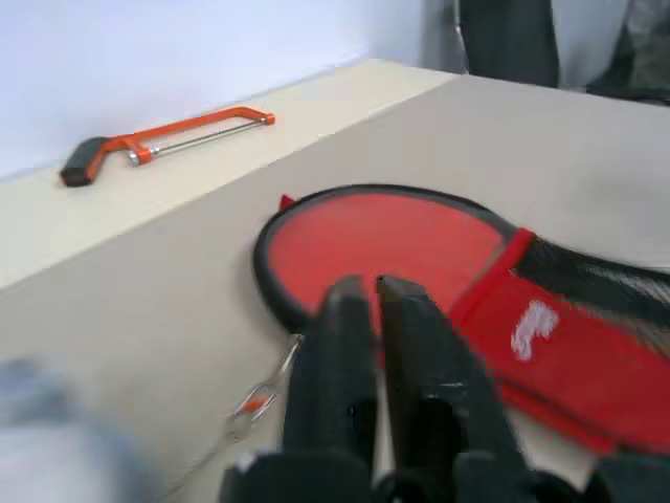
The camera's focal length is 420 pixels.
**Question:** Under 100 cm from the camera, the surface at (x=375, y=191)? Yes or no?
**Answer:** yes

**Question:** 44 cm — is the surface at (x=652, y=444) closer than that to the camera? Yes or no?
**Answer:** yes

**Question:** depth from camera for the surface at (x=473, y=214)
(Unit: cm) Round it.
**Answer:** 35 cm

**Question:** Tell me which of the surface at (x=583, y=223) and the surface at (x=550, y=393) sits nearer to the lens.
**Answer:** the surface at (x=550, y=393)

